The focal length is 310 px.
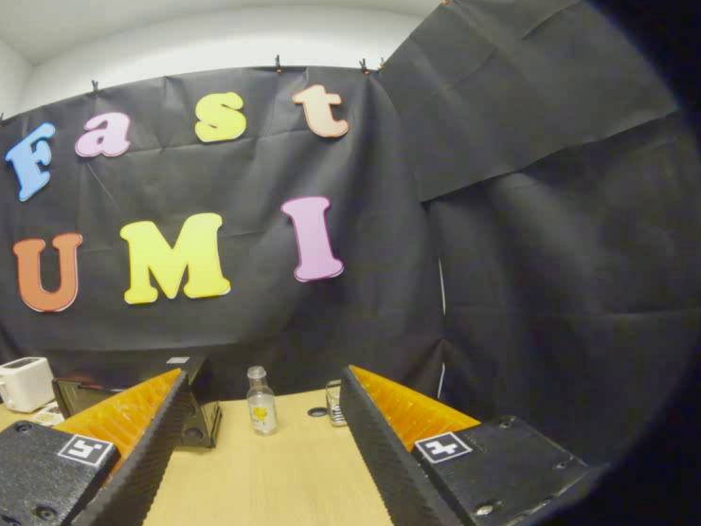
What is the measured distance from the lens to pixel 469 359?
0.89 meters

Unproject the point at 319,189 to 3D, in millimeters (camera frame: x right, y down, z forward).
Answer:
(-95, -278, 992)

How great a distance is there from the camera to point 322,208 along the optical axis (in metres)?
0.99

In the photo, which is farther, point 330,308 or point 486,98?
point 330,308

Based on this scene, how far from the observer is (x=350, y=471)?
0.44 m

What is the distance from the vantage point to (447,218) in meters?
0.97

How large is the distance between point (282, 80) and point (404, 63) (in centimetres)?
51.1

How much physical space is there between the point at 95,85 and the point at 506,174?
1.55 meters

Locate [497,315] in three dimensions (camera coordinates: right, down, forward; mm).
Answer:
(435, 165, 797)

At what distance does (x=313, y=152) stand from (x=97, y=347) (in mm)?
1065

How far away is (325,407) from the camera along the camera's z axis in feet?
2.39

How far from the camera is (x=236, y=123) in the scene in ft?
3.06

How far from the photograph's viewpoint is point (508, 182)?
0.72 m

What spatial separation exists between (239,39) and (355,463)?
1872 millimetres

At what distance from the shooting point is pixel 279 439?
0.56 metres

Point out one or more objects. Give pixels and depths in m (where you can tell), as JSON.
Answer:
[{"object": "oven", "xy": [91, 392], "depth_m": 0.399}, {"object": "wooden table", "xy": [266, 495]}, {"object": "small glass bottle", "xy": [261, 402]}]

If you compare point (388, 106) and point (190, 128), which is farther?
point (388, 106)
